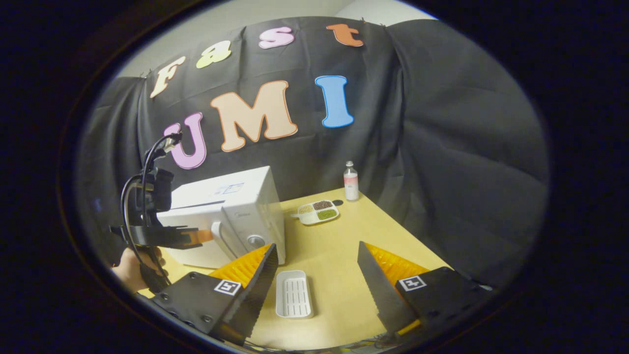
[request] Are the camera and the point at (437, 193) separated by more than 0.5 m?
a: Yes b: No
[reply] a
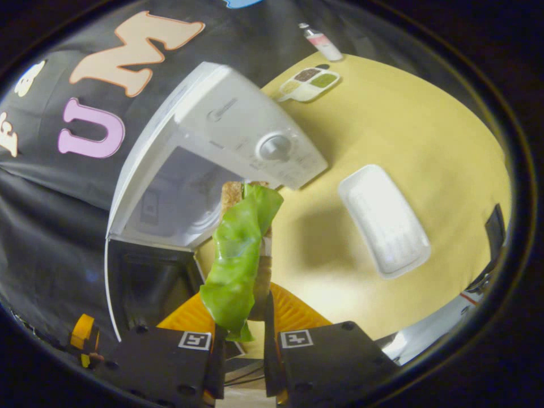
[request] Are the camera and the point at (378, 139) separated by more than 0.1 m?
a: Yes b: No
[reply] a
